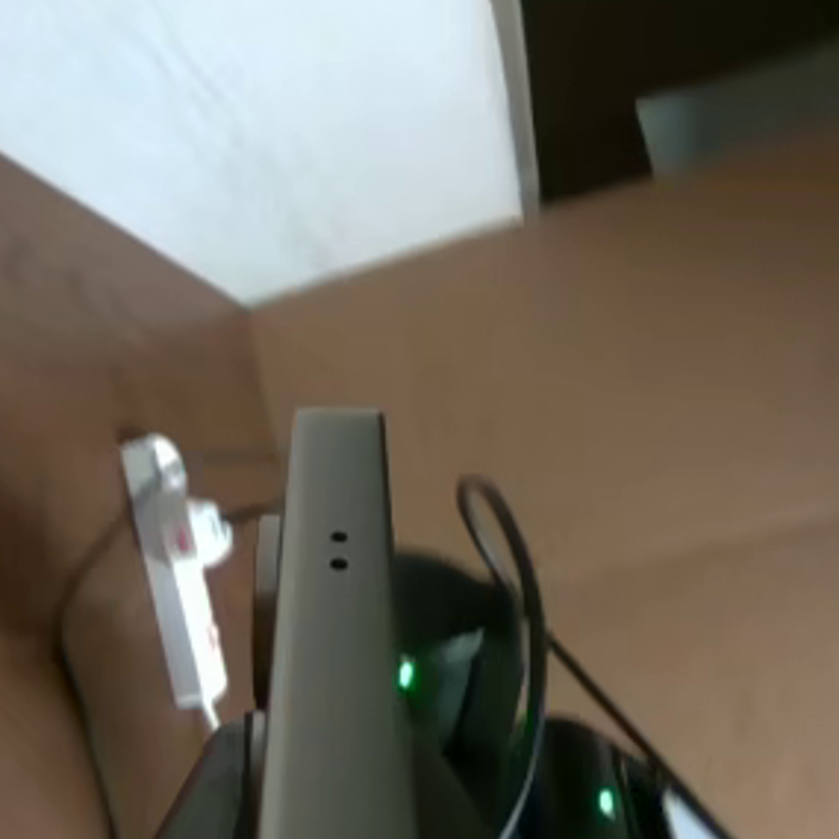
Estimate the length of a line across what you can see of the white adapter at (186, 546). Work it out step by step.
Physical size: about 21.0 cm
Edge pixels: (162, 436), (220, 694)
Apparent size = sqrt((220 - 162)^2 + (694 - 436)^2) = 264 px
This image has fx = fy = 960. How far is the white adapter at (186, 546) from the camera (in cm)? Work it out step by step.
Distance from the camera = focal length * physical size / apparent size = 960 * 21.0 / 264 = 76.4 cm
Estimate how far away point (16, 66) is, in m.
0.58
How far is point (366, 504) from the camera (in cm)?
10.6
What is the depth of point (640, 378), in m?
1.06
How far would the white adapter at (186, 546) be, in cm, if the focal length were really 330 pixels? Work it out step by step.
Distance from the camera = focal length * physical size / apparent size = 330 * 21.0 / 264 = 26.2 cm
